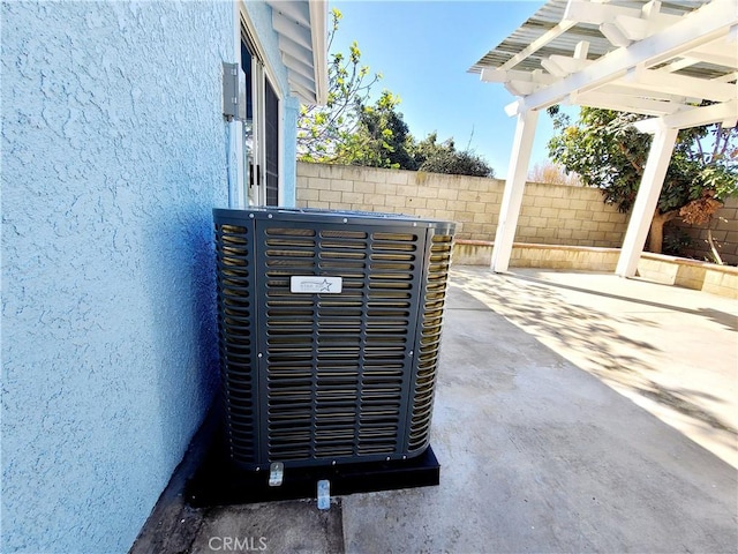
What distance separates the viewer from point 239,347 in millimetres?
1118

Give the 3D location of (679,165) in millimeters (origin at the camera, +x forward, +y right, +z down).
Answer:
(6762, 6414, -2297)

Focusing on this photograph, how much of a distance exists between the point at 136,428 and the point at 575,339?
11.6 ft

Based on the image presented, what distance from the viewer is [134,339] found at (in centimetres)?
96

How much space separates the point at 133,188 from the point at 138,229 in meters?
0.11

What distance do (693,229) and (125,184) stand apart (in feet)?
32.9

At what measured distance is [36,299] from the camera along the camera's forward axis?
24.9 inches

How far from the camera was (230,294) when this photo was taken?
1.10 meters

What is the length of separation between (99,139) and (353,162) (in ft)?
28.6

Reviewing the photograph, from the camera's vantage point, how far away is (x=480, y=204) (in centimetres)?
741

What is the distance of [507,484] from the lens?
1.43m

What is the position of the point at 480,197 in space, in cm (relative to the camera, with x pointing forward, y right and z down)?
(736, 250, -178)

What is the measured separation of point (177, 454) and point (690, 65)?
23.2 ft

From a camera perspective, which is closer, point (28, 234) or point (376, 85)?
point (28, 234)

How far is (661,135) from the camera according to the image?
5.77 meters

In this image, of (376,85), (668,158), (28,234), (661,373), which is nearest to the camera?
(28,234)

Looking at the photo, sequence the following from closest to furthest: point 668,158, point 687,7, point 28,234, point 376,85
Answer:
point 28,234
point 687,7
point 668,158
point 376,85

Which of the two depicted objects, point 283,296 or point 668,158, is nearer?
point 283,296

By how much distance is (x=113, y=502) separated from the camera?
904 millimetres

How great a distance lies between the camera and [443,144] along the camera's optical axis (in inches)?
449

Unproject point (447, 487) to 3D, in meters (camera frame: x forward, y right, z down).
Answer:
(1.38, 0.33, 0.89)

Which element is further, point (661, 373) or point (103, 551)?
point (661, 373)

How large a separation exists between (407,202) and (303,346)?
20.9 feet
